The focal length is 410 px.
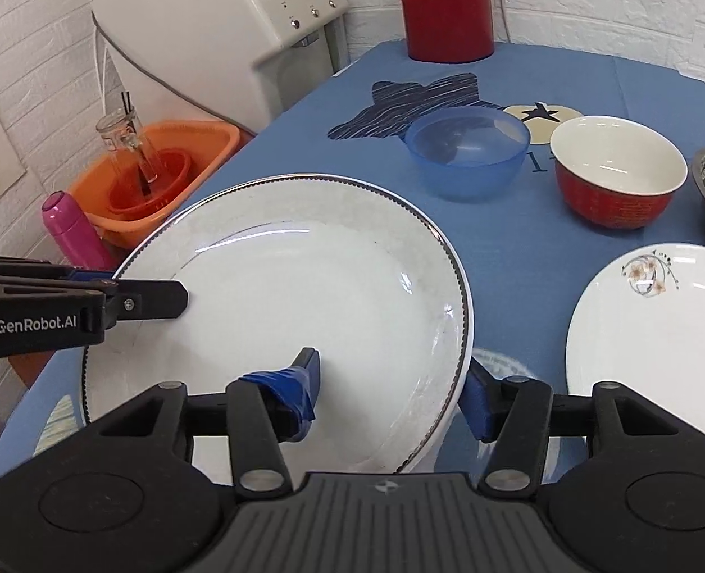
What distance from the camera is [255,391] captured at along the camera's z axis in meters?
0.092

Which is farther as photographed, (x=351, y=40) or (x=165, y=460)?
(x=351, y=40)

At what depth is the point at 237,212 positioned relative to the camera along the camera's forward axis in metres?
0.188

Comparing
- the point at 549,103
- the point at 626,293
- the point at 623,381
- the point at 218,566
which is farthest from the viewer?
the point at 549,103

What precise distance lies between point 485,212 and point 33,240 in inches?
35.59

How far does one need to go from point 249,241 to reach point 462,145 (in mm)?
251

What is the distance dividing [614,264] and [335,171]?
26.5 cm

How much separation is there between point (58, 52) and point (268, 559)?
3.302ft

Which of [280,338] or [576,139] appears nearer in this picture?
[280,338]

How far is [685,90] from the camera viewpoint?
0.398 meters

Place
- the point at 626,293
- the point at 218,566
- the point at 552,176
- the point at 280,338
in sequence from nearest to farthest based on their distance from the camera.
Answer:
the point at 218,566 → the point at 280,338 → the point at 626,293 → the point at 552,176

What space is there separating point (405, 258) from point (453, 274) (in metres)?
0.025

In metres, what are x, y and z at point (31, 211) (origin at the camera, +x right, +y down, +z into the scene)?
(-0.698, -0.143, 0.698)

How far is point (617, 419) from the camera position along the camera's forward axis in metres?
0.067

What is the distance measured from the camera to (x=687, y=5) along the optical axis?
36.2 centimetres

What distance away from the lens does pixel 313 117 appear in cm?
48.2

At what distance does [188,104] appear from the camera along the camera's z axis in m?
0.691

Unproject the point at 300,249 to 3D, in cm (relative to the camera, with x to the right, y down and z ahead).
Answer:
(-2.3, -1.6, 18.2)

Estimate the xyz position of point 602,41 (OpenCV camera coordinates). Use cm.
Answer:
(38.9, -38.3, 49.1)

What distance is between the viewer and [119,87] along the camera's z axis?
77.5cm

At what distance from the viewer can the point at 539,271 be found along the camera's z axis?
0.264 meters

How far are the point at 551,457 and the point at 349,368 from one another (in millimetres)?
122

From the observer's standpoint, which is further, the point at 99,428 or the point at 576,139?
the point at 576,139
